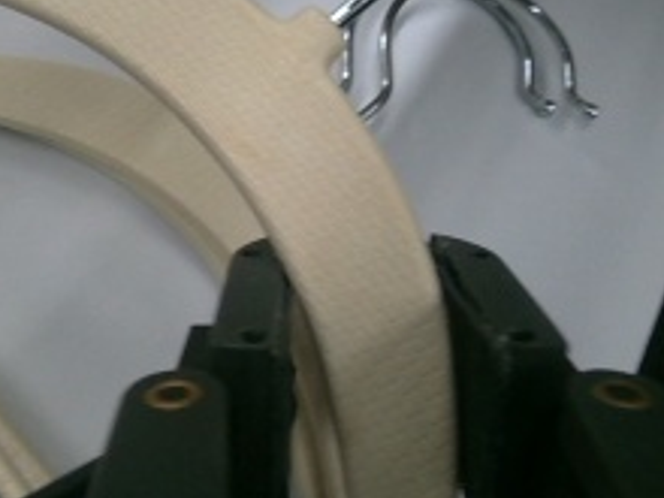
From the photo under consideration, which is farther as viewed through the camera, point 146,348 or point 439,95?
point 439,95

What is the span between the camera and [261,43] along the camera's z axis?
0.078 metres

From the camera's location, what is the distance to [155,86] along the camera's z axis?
3.03 inches

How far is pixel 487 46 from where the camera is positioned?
162mm

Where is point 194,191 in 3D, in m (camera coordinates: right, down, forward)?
(-0.024, -0.010, 0.111)

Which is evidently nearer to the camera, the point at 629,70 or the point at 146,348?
the point at 146,348

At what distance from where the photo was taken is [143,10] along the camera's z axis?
7.7 cm

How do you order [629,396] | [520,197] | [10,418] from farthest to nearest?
[520,197], [10,418], [629,396]

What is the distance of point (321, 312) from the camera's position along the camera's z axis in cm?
8.1

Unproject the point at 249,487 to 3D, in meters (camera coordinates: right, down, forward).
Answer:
(-0.009, 0.026, 0.070)

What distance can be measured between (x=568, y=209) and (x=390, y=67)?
0.052 metres

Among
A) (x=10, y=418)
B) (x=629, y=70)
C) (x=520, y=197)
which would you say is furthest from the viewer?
(x=629, y=70)

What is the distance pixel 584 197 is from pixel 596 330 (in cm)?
3.1

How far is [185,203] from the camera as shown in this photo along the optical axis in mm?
112

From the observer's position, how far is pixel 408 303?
0.270ft

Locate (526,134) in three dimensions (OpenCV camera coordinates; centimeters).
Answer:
(4.5, -2.7, 15.6)

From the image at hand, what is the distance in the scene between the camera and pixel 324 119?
79 millimetres

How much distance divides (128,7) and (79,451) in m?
0.075

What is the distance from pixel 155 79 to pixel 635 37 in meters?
0.143

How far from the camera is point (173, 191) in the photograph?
11.3 centimetres

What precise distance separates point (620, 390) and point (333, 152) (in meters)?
0.041

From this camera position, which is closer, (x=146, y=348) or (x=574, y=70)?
(x=146, y=348)
